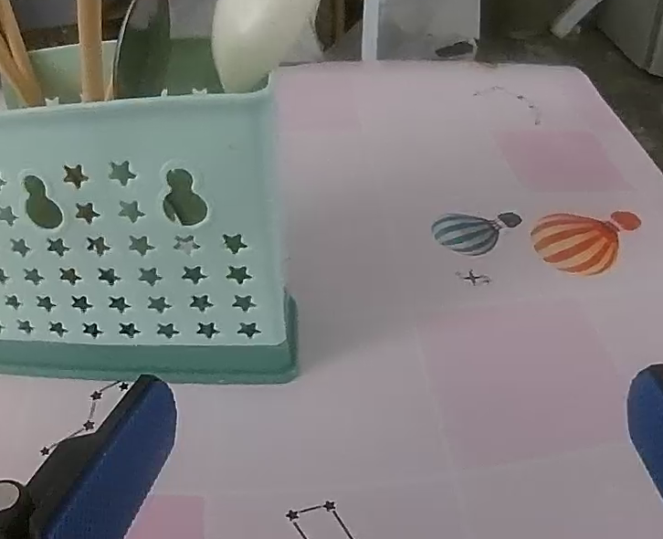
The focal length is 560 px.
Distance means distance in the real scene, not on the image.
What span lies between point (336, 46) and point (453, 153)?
1.269 metres

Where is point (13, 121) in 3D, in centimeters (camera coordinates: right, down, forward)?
(-11.2, -4.8, 16.8)

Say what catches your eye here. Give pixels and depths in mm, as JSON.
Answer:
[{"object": "mint star-perforated plastic caddy", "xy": [85, 241], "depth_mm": 203}]

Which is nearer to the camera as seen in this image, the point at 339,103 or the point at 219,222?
the point at 219,222

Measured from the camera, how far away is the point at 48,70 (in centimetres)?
21.6

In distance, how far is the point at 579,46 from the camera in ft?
6.126

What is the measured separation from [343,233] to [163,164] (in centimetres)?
16.9

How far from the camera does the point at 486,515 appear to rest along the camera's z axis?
0.204 meters

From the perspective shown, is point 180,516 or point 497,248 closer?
point 180,516

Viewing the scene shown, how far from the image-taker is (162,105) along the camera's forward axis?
0.167m

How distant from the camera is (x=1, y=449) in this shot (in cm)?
22.3

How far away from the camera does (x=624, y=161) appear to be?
407mm

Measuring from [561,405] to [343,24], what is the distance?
1594mm

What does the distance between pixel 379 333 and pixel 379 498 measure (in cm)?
8.9

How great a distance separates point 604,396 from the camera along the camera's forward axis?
24.4 centimetres

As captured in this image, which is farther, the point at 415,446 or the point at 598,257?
the point at 598,257

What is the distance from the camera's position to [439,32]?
1660 millimetres

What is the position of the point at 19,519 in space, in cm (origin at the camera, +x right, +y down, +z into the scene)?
(-4.3, 3.5, 6.3)
